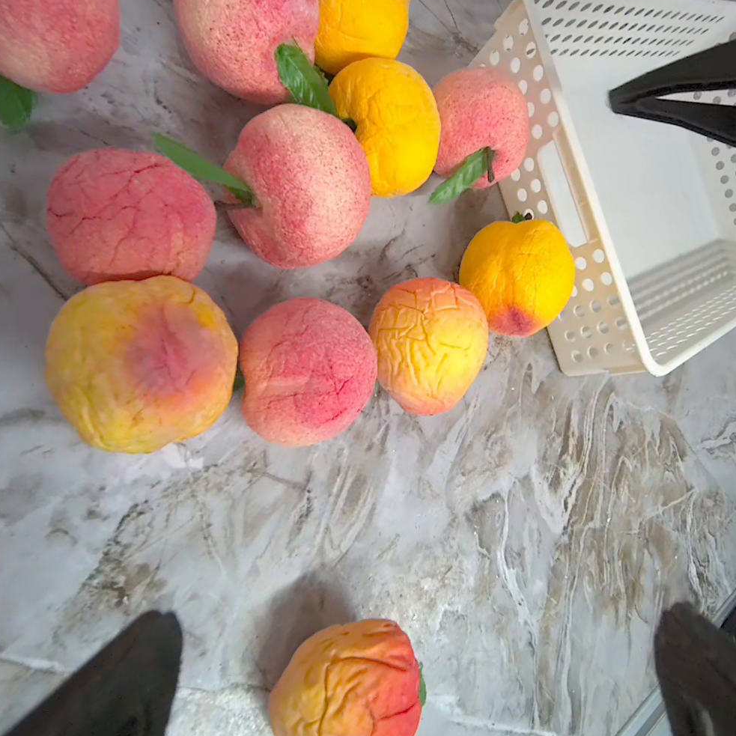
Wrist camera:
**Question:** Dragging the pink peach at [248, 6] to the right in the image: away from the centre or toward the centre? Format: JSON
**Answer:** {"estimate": "toward the centre"}

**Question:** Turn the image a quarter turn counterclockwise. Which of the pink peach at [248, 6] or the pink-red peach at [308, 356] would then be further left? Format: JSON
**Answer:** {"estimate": "the pink peach"}

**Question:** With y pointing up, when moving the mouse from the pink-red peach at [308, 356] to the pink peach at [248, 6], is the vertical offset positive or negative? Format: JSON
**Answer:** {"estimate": "positive"}

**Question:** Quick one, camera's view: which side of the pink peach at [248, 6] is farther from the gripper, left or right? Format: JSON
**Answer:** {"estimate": "left"}

